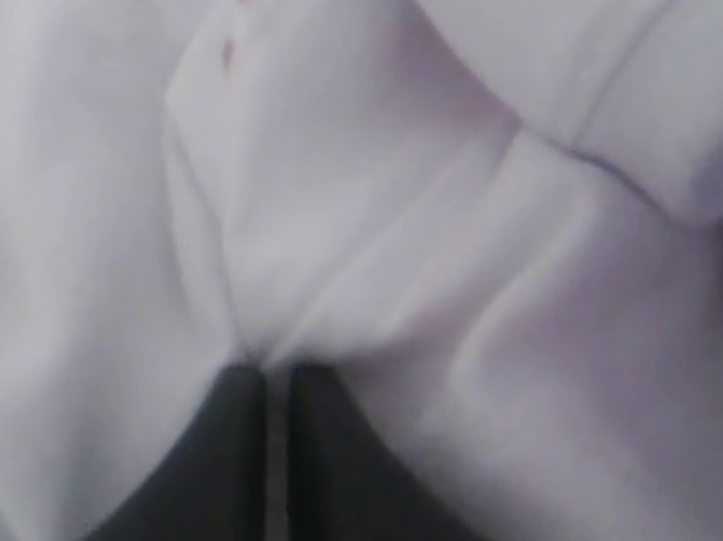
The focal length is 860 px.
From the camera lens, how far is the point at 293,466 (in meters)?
0.09

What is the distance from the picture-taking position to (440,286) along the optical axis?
0.12 metres

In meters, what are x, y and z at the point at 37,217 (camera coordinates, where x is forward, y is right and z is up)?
(0.128, -0.049, 0.008)

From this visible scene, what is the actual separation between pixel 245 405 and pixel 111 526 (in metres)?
0.03

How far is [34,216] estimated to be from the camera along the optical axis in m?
0.13

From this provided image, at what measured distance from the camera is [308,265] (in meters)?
0.12

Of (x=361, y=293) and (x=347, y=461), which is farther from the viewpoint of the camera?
(x=361, y=293)

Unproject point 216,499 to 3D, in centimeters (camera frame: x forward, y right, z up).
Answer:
(8.2, -1.4, -2.2)

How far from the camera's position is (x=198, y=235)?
130mm

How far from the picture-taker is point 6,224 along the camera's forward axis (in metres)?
0.13

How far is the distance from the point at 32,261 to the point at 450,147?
6.6 cm

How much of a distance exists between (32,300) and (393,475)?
66 millimetres

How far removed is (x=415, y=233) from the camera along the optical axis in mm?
126

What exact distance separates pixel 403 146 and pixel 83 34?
5.3cm

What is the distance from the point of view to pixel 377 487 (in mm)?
87

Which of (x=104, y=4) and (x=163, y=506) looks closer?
(x=163, y=506)

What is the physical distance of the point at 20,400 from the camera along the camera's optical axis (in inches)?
4.81

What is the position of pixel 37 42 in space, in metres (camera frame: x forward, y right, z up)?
(0.131, -0.051, 0.036)

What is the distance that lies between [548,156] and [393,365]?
1.46 inches
